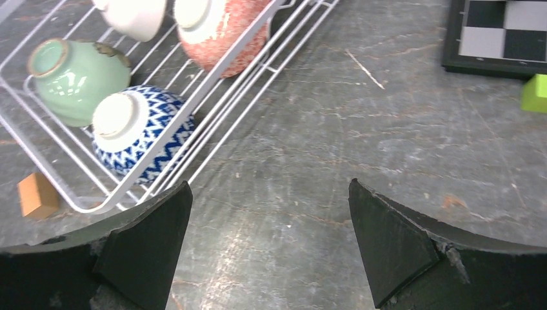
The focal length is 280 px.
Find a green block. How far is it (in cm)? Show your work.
Location: (534, 90)
Opposite edges: (534, 76), (534, 111)
Apparent size = 111 - 76 = 35 px
True size ≈ 3.2 cm
Depth = focal length · true size / apparent size = 280 · 3.2 / 35 = 25.6 cm
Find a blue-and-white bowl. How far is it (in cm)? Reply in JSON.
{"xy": [135, 112], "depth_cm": 27.4}
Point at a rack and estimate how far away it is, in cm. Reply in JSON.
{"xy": [188, 83], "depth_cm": 37.0}
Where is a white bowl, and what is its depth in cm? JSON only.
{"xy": [133, 16], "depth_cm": 32.1}
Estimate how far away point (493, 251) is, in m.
0.053
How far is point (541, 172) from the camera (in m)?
0.245
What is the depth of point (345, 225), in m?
0.267
